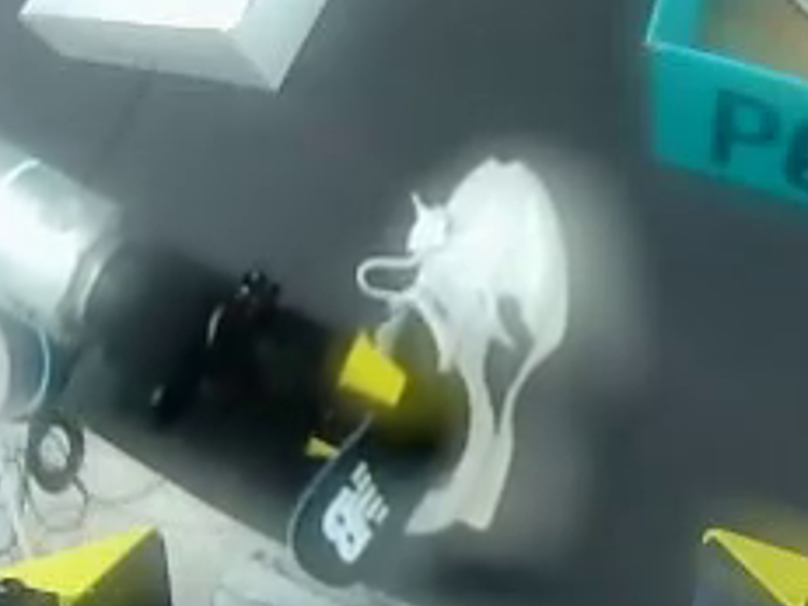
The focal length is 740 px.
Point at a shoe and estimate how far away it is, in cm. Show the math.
Location: (477, 274)
Endpoints: (448, 198), (504, 480)
Size in pixels = √((504 - 448)² + (480 - 198)²) = 288 px
Real size ≈ 21.8 cm
Depth = focal length · real size / size in pixels = 740 · 21.8 / 288 = 56.0 cm
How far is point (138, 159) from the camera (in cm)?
75.5
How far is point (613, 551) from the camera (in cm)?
50.1
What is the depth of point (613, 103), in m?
0.615
